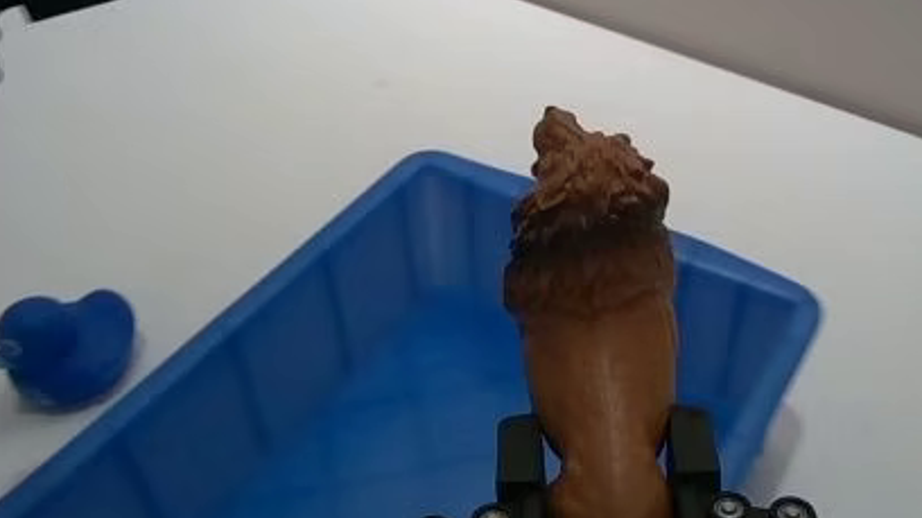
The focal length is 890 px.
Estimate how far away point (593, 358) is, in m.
0.164
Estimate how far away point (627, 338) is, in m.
0.166
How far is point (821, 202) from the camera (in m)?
0.475
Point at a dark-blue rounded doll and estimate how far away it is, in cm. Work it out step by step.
Position in the image: (66, 344)
Edges: (61, 300), (72, 411)
Size in the image = sqrt((72 - 61)^2 + (411 - 300)^2) = 112 px
Real size: about 4.6 cm
Distance from the camera = focal length * real size / size in the image = 890 * 4.6 / 112 = 36.6 cm
